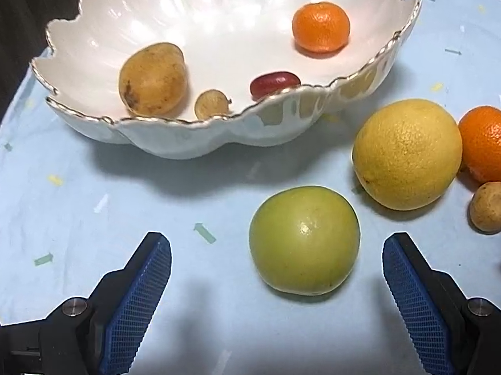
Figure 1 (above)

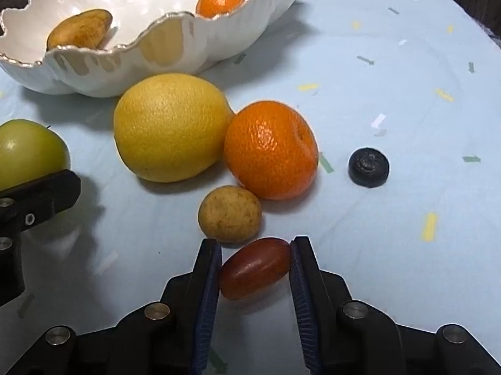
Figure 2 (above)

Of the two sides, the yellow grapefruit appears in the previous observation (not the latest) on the right.
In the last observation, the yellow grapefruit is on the left.
